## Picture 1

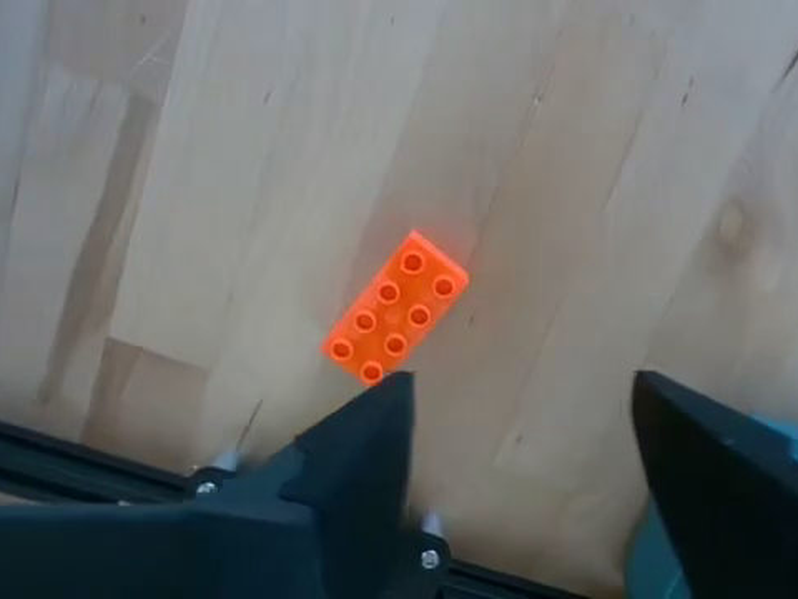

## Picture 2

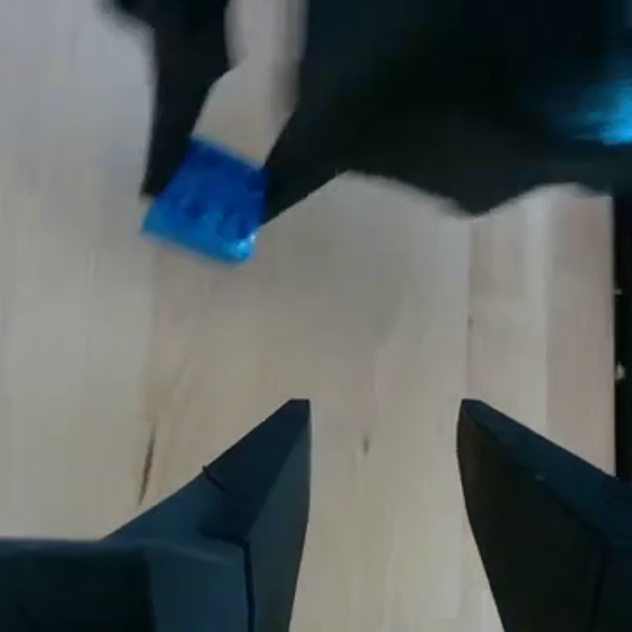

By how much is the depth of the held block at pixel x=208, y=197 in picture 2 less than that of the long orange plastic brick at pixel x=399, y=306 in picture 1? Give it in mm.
45 millimeters
